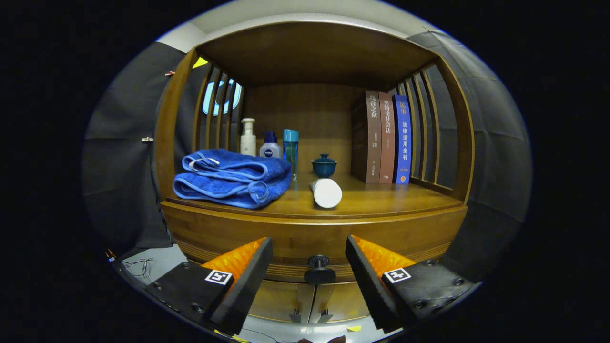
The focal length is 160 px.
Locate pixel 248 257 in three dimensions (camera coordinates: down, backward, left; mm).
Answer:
(70, -98, 46)

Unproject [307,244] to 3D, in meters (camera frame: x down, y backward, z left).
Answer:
(0.089, -0.167, 0.002)

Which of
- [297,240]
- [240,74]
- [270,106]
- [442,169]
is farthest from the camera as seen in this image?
[442,169]

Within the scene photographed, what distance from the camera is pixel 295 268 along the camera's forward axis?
0.167 m

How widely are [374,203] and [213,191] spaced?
23.2cm

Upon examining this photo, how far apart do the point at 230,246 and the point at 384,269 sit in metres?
0.184

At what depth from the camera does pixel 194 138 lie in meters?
0.255

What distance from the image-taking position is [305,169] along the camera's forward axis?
51.7 centimetres

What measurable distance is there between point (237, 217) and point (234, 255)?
77 mm

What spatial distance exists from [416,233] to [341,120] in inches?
17.44

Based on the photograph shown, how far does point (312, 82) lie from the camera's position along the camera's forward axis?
0.447 meters

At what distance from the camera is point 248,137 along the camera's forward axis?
372mm

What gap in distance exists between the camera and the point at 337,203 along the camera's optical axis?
196mm

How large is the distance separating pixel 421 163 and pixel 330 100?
367 mm

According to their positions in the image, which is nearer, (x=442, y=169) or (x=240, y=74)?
(x=240, y=74)

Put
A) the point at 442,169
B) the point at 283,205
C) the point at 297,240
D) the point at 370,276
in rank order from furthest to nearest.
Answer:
the point at 442,169 → the point at 283,205 → the point at 297,240 → the point at 370,276

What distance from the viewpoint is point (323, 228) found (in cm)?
16.4

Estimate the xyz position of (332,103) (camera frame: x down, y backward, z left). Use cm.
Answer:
(-28.9, -47.1, -8.1)

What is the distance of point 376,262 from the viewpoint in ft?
0.290

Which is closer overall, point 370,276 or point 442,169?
point 370,276

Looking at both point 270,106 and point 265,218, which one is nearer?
point 265,218

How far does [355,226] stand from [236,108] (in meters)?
0.529

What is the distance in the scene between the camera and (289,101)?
46.9 cm
